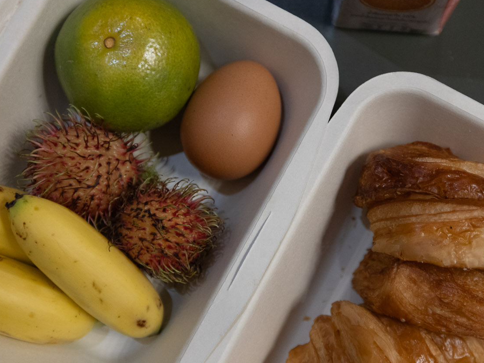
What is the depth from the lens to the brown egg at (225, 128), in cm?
41.6
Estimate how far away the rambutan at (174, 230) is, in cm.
42.1
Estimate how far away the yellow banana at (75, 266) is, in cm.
39.7
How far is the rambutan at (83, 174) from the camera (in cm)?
41.6
